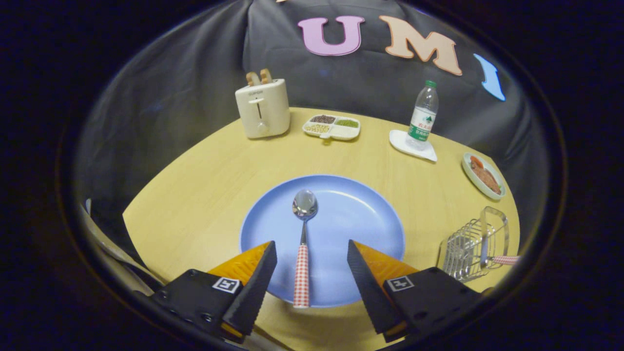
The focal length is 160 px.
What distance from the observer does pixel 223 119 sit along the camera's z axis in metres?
0.704

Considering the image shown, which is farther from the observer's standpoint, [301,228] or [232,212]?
[232,212]

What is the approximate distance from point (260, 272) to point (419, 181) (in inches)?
13.19

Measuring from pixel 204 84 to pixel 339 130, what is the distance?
0.723 m

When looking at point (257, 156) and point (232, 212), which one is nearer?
point (232, 212)

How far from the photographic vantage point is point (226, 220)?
0.757 feet

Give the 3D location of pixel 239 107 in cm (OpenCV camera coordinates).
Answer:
(-20.0, -22.5, 34.1)

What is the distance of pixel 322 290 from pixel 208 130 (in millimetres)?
894

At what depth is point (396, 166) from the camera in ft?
1.062

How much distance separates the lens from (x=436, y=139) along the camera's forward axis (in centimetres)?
44.0

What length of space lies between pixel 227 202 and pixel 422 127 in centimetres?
48.7

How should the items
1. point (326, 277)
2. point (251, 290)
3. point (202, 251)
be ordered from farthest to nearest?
point (202, 251) > point (326, 277) > point (251, 290)

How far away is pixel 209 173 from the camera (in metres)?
0.321

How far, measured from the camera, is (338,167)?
0.324m

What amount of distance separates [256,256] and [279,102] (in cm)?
39.7

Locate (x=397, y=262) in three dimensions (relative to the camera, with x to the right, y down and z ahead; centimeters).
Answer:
(6.1, 6.9, 9.3)

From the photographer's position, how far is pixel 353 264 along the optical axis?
0.121 meters

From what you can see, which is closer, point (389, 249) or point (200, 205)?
point (389, 249)

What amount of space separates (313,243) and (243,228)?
9.3cm

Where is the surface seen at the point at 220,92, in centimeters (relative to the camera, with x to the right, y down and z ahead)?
(-49.6, -53.5, 59.0)

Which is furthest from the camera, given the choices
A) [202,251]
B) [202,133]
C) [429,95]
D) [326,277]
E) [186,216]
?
[202,133]

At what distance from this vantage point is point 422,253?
0.175 metres

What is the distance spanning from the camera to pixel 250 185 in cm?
28.9
